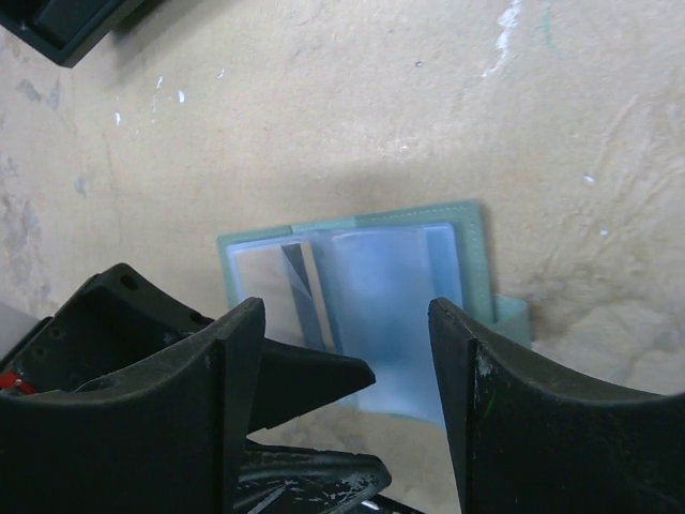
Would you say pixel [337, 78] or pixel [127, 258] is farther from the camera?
Pixel [127, 258]
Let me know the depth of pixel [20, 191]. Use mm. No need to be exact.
Roughly 398 mm
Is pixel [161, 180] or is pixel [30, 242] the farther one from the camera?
Pixel [30, 242]
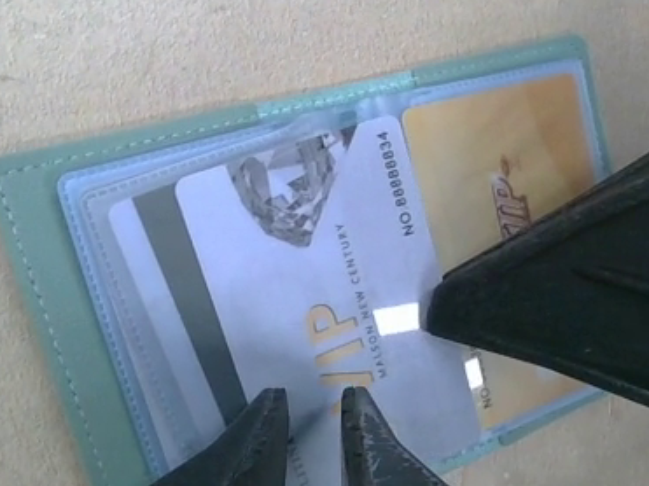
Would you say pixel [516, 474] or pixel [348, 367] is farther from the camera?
Pixel [516, 474]
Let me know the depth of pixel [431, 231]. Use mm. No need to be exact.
Roughly 173 mm
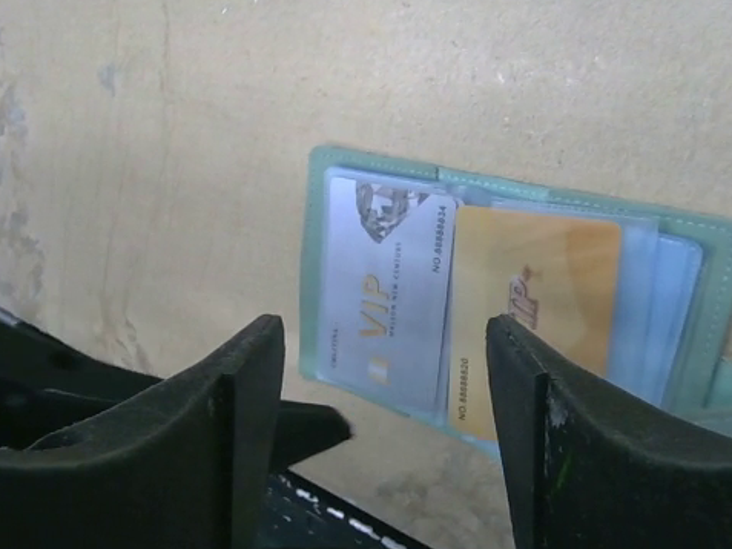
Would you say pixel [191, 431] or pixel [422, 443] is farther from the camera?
Pixel [422, 443]
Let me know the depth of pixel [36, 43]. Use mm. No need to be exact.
Roughly 359 mm
